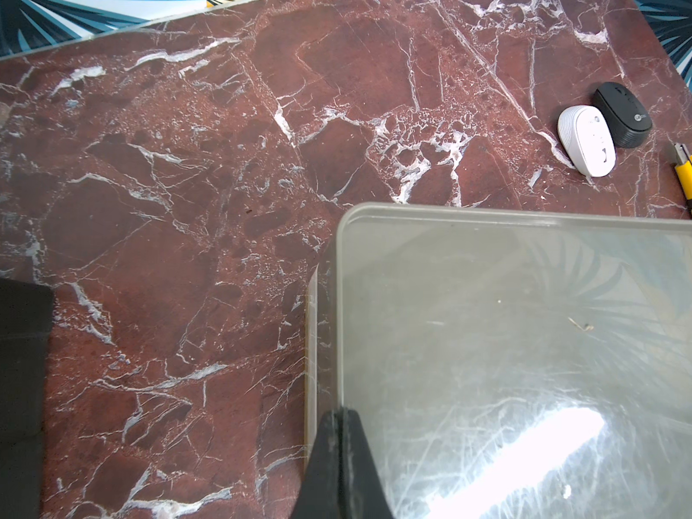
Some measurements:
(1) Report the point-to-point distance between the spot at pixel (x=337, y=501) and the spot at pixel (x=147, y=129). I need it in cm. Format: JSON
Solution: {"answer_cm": 37.4}
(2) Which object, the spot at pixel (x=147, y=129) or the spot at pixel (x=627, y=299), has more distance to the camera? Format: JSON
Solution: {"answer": "spot at pixel (x=147, y=129)"}
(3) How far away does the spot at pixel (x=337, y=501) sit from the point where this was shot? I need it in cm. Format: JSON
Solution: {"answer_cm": 6.9}
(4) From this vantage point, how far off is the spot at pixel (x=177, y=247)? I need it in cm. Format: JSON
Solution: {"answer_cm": 29.6}
